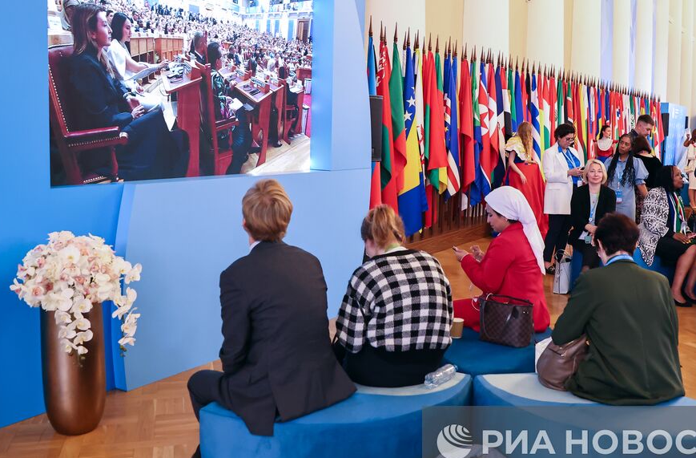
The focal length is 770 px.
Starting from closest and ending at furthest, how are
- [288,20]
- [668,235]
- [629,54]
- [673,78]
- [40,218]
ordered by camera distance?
[40,218], [288,20], [668,235], [629,54], [673,78]

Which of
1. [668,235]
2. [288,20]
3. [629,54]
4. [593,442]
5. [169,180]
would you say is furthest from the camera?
[629,54]

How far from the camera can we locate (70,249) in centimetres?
365

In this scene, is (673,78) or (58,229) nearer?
(58,229)

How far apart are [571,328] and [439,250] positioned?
20.2 ft

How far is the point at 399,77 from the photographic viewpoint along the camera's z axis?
7592 millimetres

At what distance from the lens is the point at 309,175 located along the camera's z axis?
572 cm

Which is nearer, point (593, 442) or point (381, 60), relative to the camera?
point (593, 442)

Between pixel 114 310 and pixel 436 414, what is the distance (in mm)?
2054

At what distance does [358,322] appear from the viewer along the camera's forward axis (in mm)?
3137

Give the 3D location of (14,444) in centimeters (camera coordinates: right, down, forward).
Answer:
(-156, 101, 379)

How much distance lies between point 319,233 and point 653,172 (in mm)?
3184

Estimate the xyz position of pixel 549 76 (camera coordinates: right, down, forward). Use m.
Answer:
(3.12, -2.36, 11.58)

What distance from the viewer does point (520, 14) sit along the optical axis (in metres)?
11.4

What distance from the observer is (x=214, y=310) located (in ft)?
16.2

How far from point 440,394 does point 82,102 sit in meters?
2.48

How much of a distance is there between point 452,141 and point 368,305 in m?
5.90

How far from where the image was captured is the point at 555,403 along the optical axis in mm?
2922

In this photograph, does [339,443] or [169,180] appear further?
[169,180]

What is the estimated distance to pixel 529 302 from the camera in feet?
12.5

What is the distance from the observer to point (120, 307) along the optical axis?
3.89 m

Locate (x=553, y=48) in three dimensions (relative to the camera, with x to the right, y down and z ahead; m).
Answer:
(3.20, -2.82, 11.66)

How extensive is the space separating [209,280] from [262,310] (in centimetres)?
207
